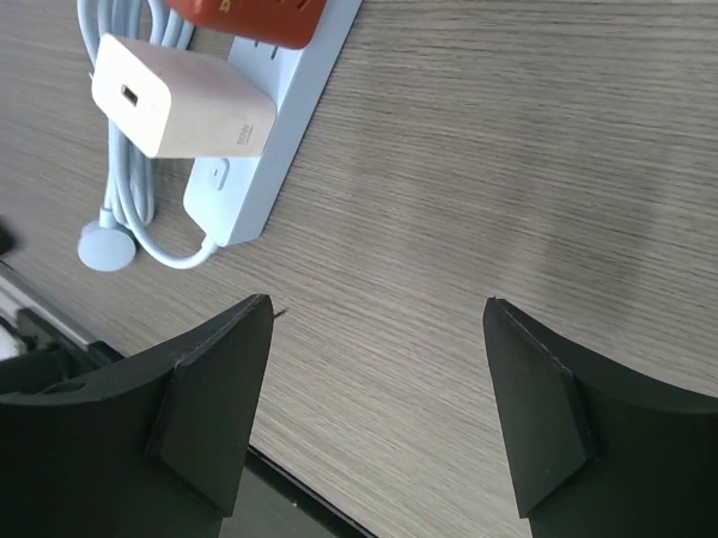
Query: Reading the image from its top edge downward, does the white power strip at pixel <230, 197> come before the red cube socket at pixel <265, 2>?
Result: no
Query: If someone looks at this photo as it is, which side, left or right, should they search for the white power strip at pixel <230, 197>?
Result: left
Query: Which side of the plug at pixel <182, 104> would you tap to send it toward the middle of the picture, left or right?
Result: left
Query: If the camera image were accidentally flipped horizontally twice, which side of the gripper would the white power strip at pixel <230, 197> be on, left or right?
Result: left
